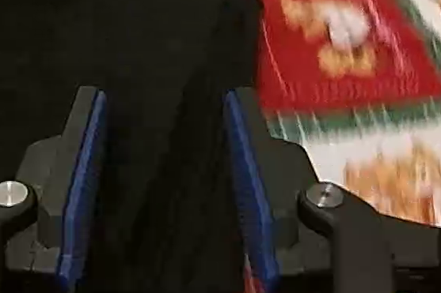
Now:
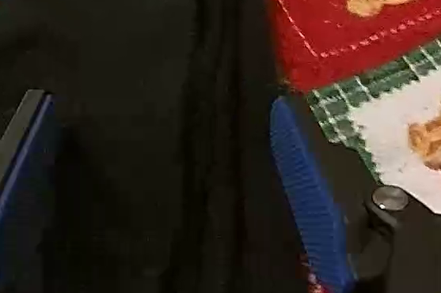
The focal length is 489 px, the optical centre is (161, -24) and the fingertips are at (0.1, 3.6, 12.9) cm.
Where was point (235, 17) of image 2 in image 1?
[239, 38]
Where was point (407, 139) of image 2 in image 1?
[343, 175]
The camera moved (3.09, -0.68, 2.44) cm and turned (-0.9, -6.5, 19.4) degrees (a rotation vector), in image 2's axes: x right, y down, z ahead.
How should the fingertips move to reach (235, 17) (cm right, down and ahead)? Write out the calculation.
Same point in image 1: (239, 38)
Lens distortion: small
With the camera's turn undone = (239, 38) rotated by (0.9, 6.5, -19.4) degrees = (311, -8)
Shift in x = 311 − 235 = 76 px
Pixels from centre = 311 − 161 = 150 px
Depth = (focal length × move right − pixels from centre × move ahead) / shift = (489 × 3.09 − 150 × 2.44) / 76 = (1511.01 − 366) / 76 = 1145.01 / 76 = 15.1 cm
Right of the camera = (x − centre x) × depth / focal length = (235 − 161) × 15.1 / 489 = 2.3 cm
Down from the camera = (y − centre y) × depth / focal length = (17 − (-24)) × 15.1 / 489 = 1.3 cm
From the fingertips = (right, down, depth) − fingertips = (2.3, 1.3, 15.1) − (0.1, 3.6, 12.9) = (2.2, -2.3, 2.2) cm
If I closed now, would that point be between the fingertips? no
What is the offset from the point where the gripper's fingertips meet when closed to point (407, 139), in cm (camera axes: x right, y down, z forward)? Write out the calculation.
Same point in image 1: (343, 175)
Lens distortion: large, but it mostly cancels out here
With the camera's turn undone = (343, 175) rotated by (0.9, 6.5, -19.4) degrees = (466, 93)
Shift in x = 466 − 407 = 59 px
Pixels from centre = 466 − 161 = 305 px
Depth = (focal length × move right − pixels from centre × move ahead) / shift = (489 × 3.09 − 305 × 2.44) / 59 = (1511.01 − 744.2) / 59 = 766.81 / 59 = 13.0 cm
Right of the camera ≈ 7.5 cm
Down from the camera ≈ 5.0 cm
From the fingertips = (right, down, depth) − fingertips = (7.5, 5.0, 13.0) − (0.1, 3.6, 12.9) = (7.4, 1.4, 0.1) cm
If I closed now, would that point be between the fingertips? no
